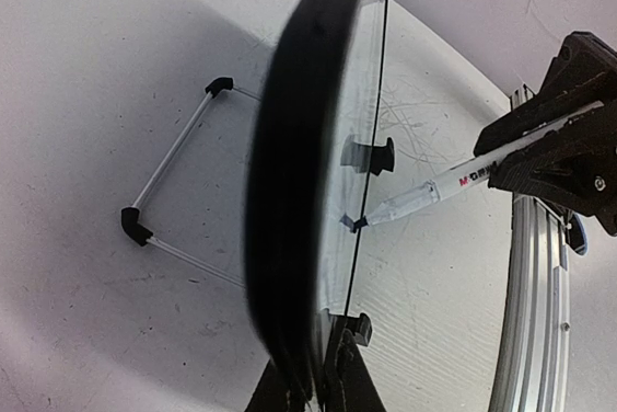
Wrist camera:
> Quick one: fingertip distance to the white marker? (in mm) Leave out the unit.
87
